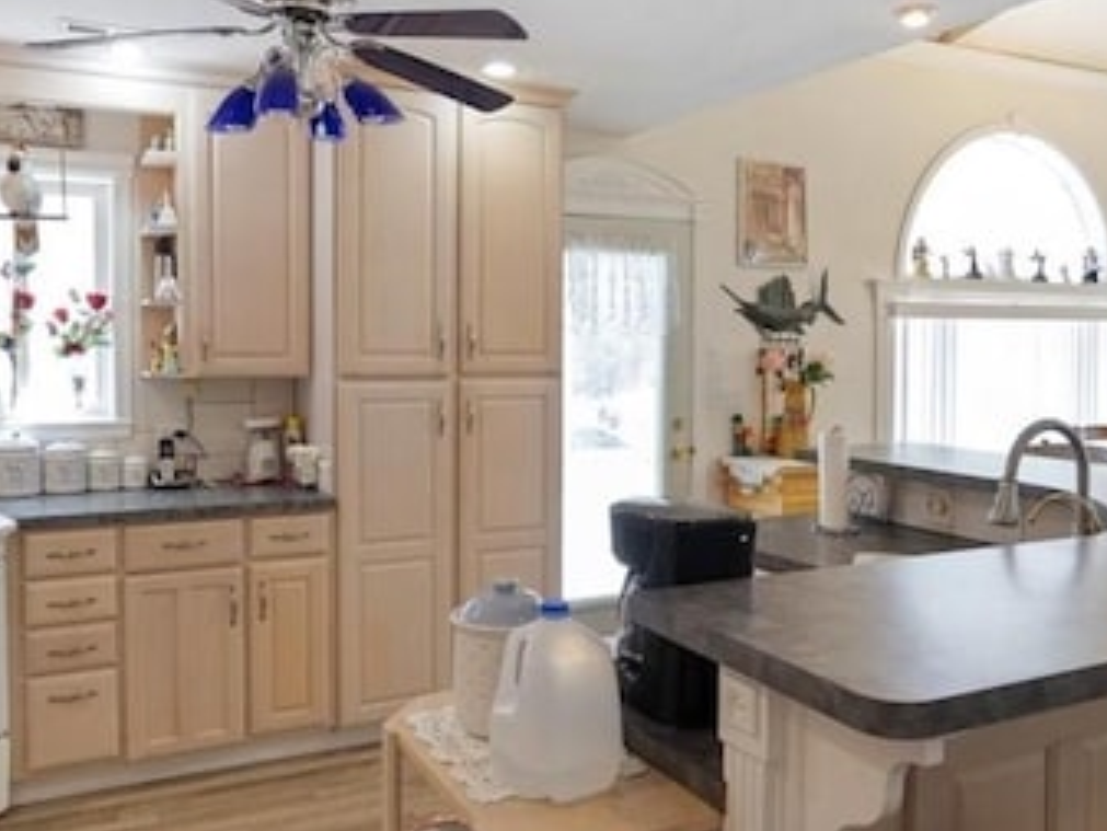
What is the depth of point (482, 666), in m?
1.543
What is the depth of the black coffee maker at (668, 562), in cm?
156.4
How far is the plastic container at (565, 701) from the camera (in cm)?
135.0
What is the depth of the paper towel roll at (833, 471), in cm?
261.6
